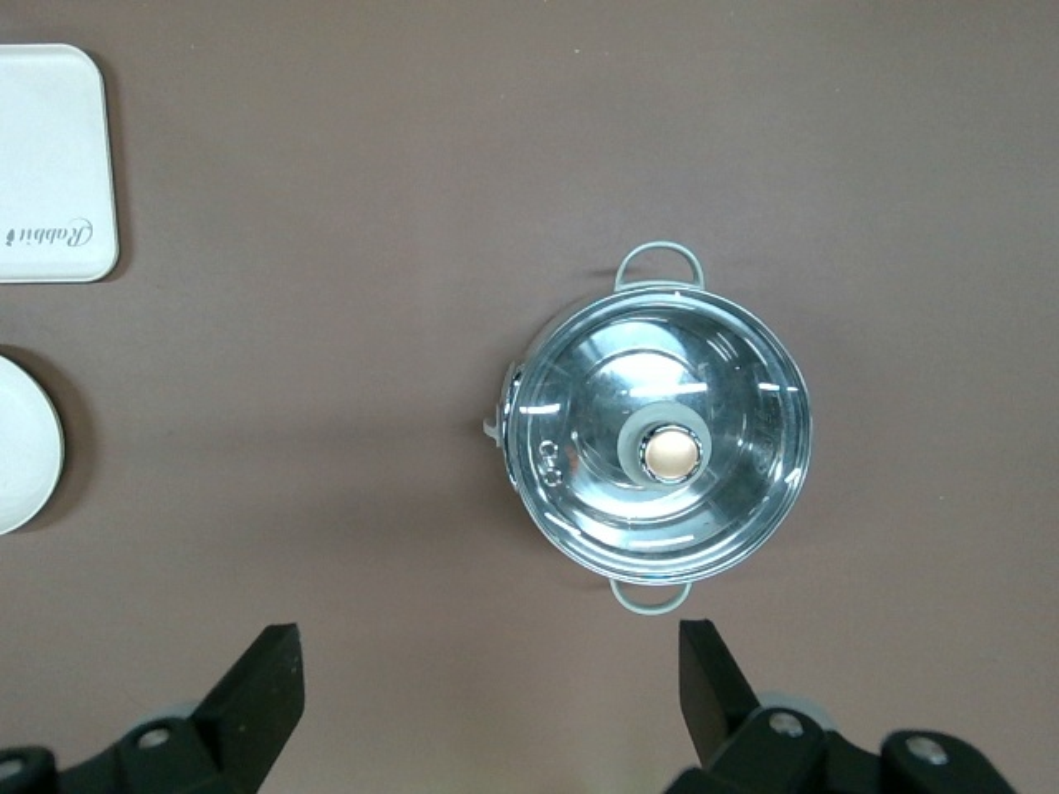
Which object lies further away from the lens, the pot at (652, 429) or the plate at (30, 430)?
The plate is more distant.
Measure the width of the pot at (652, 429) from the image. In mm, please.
Just about 250 mm.
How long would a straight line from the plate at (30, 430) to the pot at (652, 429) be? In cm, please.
My estimate is 62.6 cm.
